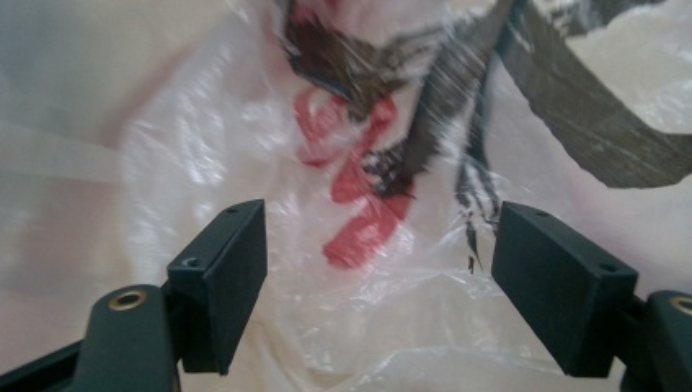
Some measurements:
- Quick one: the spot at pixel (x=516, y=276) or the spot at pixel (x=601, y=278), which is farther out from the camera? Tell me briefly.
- The spot at pixel (x=516, y=276), by depth.
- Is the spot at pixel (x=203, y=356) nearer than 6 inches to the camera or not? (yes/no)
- Yes.
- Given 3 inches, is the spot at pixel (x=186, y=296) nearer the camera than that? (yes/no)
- Yes.
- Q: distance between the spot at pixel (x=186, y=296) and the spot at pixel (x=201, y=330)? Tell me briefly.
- ~0.3 inches
